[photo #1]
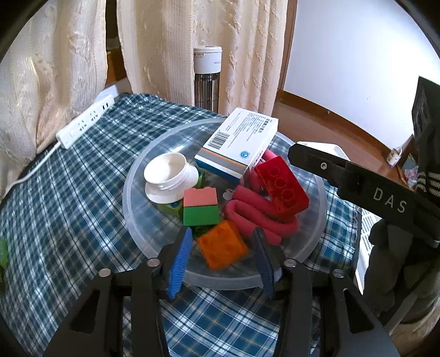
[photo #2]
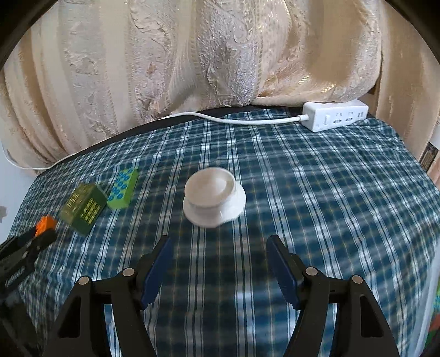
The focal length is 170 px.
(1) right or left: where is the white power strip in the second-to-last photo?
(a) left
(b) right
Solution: a
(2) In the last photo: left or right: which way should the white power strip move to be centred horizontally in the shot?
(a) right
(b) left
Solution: b
